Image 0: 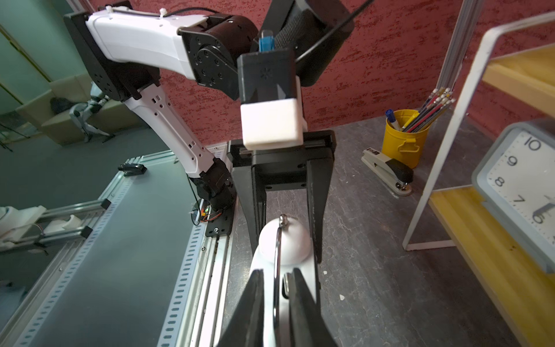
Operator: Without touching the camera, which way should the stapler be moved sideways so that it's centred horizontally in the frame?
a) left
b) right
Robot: a
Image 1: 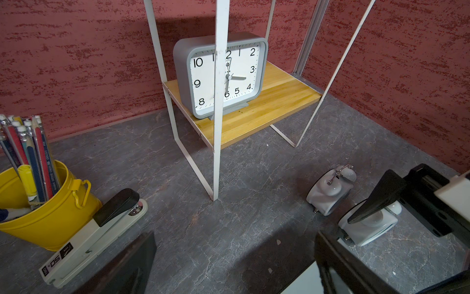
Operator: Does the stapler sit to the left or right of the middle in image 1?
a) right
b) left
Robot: b
